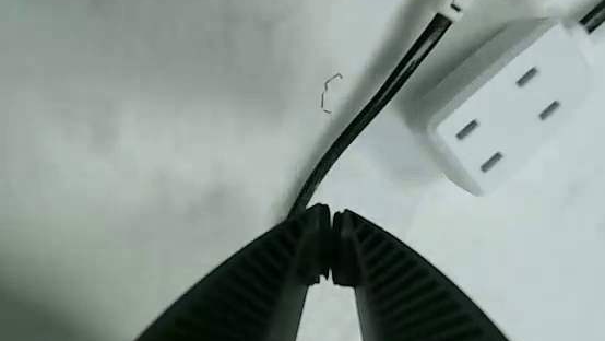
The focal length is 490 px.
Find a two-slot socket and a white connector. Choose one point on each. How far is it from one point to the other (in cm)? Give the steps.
Two-slot socket: at (532, 73), depth: about 12.9 cm
White connector: at (494, 112), depth: about 12.9 cm
Difference in the image plane: about 1.4 cm
Depth difference = 12.9 - 12.9 = 0.0 cm
Straight-line distance = sqrt(difference in the image plane^2 + depth difference^2) = sqrt(1.4^2 + 0.0^2) = 1.4 cm
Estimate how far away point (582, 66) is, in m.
0.133
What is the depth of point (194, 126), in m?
0.150
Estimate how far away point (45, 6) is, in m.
0.136
